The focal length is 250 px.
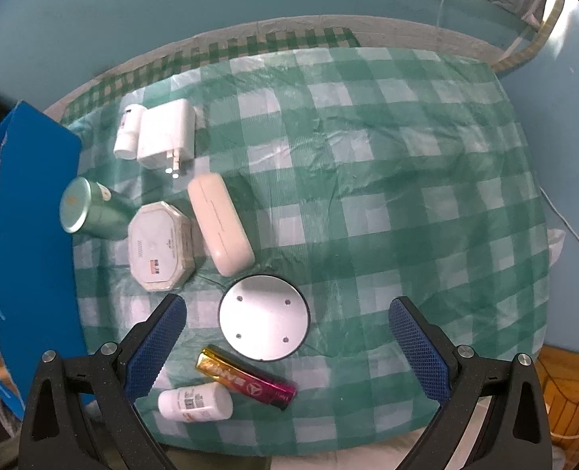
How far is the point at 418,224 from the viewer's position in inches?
6.93

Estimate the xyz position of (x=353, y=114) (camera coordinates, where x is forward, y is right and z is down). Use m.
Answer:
(0.189, 0.055, -0.103)

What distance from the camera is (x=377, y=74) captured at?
0.632 ft

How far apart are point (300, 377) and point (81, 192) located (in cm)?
21.3

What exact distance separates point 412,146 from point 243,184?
0.147 metres

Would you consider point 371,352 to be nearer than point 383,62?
Yes

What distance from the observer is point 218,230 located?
5.82 inches

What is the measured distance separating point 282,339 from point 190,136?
16.8cm

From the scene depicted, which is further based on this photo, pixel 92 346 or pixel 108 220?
pixel 92 346

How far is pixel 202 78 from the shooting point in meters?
0.199

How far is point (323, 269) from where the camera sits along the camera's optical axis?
177 millimetres

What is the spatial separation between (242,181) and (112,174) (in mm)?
140

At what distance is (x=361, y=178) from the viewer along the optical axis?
0.183m

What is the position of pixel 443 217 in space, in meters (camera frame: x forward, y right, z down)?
(0.175, 0.128, -0.014)

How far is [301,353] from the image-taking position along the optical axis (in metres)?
0.170

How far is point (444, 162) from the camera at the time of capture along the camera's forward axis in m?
0.180

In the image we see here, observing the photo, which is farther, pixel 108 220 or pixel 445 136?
pixel 445 136

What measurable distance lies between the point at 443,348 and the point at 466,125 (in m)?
0.226

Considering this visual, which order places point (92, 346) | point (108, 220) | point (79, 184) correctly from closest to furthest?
point (79, 184)
point (108, 220)
point (92, 346)

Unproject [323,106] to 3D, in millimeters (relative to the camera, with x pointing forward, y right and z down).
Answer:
(191, 29, -111)

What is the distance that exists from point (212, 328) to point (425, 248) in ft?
0.583

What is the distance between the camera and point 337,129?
7.40 inches

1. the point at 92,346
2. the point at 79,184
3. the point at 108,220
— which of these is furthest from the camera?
the point at 92,346
